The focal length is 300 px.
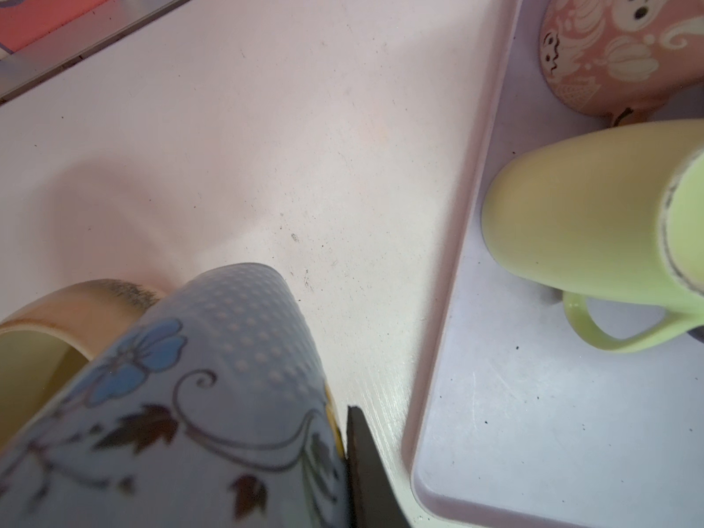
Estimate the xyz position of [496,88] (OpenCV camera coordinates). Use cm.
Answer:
(9.3, -10.7, 19.6)

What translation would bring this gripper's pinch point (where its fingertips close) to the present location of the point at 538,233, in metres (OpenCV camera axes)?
(0.102, -0.064, 0.063)

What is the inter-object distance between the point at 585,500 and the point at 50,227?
45.1cm

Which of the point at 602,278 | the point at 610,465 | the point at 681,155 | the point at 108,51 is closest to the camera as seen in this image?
the point at 681,155

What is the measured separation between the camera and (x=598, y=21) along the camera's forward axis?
0.502ft

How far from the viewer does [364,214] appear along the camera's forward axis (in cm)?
21.0

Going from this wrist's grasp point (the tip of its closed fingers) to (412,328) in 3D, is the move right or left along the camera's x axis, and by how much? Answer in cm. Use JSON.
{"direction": "right", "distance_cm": 5.1}

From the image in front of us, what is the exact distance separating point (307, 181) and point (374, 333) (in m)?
0.11

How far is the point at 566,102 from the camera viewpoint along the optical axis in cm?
19.6

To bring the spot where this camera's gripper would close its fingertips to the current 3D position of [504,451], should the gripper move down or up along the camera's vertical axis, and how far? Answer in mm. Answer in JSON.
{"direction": "down", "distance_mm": 83}

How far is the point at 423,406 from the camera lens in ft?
0.74

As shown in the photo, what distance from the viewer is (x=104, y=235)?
21.0 cm

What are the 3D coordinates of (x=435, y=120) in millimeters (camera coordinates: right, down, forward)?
(56, -90, 202)

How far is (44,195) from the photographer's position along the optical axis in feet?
0.67

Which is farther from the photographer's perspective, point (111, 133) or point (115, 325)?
point (111, 133)

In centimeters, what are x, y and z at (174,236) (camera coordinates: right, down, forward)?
(-13.2, -1.9, 21.0)

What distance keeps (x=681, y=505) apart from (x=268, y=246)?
360 millimetres

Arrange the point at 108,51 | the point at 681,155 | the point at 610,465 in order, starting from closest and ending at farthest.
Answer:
the point at 681,155, the point at 108,51, the point at 610,465

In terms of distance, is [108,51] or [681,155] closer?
[681,155]

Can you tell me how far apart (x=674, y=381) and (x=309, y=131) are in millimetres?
308

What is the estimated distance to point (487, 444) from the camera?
9.14 inches

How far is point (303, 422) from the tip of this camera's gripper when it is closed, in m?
0.04

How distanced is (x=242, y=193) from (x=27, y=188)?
0.16 meters

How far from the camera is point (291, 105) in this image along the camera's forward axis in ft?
0.65

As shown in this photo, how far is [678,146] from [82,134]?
32.5 centimetres

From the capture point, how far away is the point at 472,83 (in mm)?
199

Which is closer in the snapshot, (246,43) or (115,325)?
(115,325)
